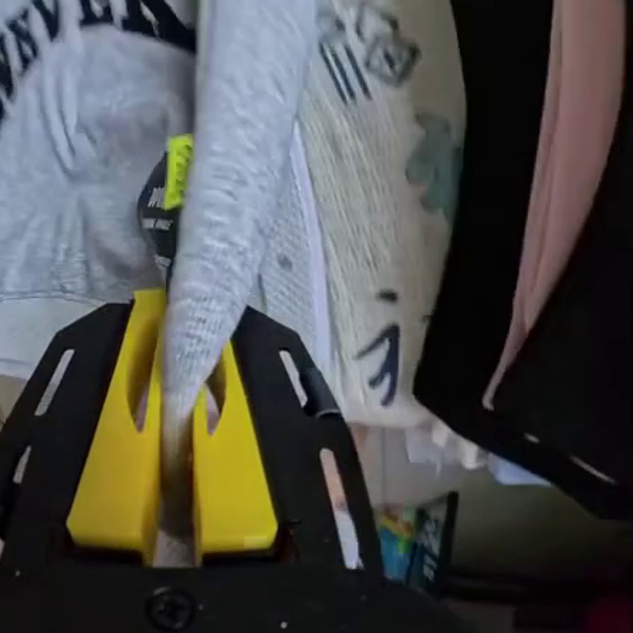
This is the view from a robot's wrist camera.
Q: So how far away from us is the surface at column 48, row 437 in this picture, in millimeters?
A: 61 millimeters
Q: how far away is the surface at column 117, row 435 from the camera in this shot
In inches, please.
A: 2.6 inches
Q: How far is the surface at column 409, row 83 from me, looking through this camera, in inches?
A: 6.1 inches
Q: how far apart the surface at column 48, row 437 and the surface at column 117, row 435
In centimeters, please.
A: 1.4 centimeters
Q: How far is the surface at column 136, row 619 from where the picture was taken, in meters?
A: 0.040 meters
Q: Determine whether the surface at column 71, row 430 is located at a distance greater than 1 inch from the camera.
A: yep
